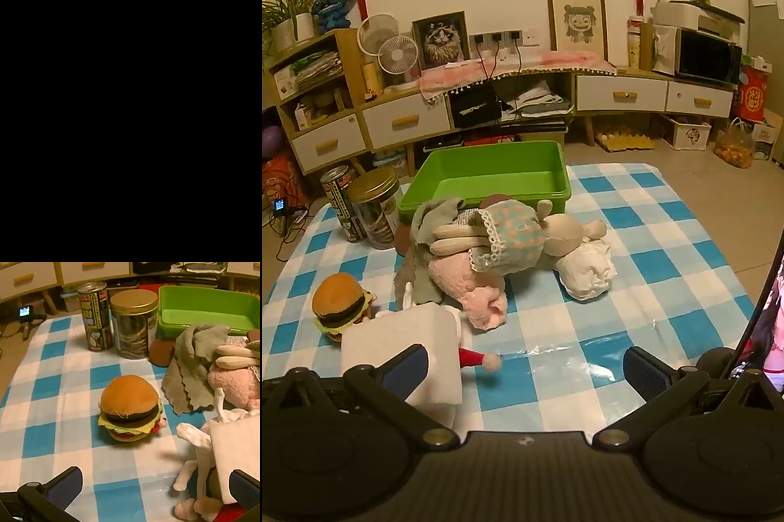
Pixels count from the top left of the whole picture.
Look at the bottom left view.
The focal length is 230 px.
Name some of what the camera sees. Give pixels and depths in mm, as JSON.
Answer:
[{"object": "pale doll", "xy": [203, 467], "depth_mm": 224}]

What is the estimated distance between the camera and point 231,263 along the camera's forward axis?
1.058m

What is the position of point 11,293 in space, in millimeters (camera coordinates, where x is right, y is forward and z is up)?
(-674, 1077, 568)

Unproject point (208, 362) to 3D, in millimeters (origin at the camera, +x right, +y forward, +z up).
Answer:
(118, 330, 47)

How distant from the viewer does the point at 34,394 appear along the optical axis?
1.246 ft

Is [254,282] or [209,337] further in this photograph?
[254,282]

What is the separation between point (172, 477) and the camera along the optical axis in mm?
254

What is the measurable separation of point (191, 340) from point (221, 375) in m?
0.076

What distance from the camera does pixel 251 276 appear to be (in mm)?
1113

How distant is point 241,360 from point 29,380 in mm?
366

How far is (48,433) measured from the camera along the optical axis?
319 millimetres

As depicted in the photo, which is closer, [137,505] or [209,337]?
[137,505]

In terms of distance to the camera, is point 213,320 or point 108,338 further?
point 213,320

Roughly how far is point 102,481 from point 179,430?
4.49 inches

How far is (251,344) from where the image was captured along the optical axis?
11.20 inches

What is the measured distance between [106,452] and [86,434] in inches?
1.62

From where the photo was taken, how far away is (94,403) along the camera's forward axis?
35.0cm

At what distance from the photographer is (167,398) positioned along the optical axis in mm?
342
